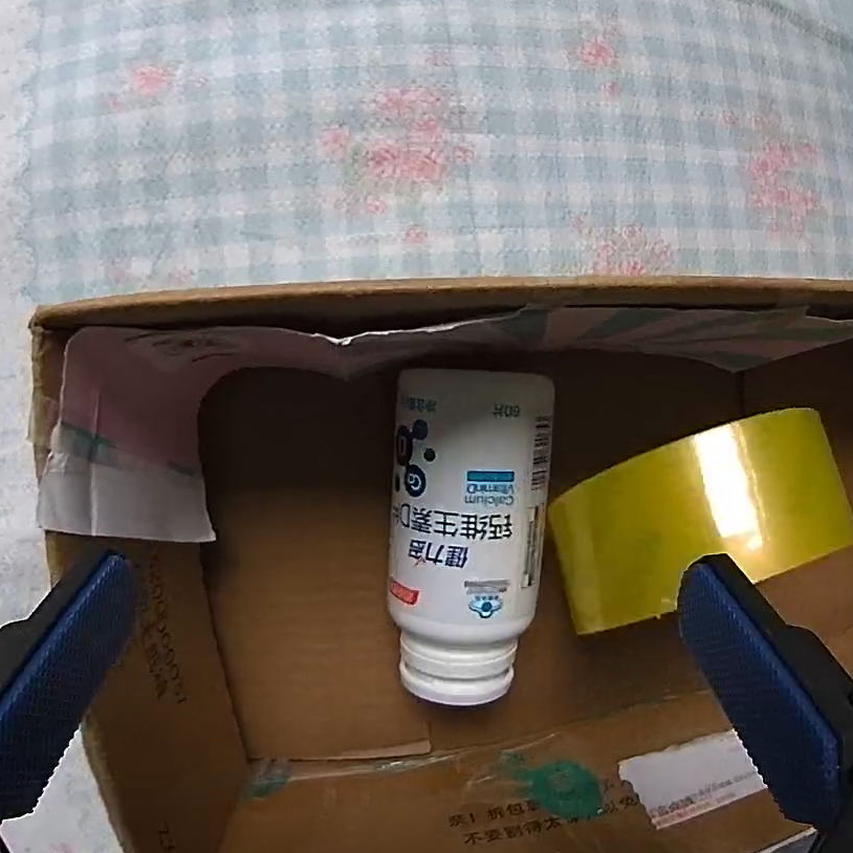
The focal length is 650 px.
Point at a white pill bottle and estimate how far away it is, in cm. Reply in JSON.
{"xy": [471, 438], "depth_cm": 18.1}
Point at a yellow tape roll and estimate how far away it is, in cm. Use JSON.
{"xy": [756, 490], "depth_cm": 16.1}
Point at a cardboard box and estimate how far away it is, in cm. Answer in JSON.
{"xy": [284, 793], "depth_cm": 19.5}
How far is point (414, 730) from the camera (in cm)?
22.4
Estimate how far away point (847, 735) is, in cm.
5.7
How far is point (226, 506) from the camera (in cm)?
21.4
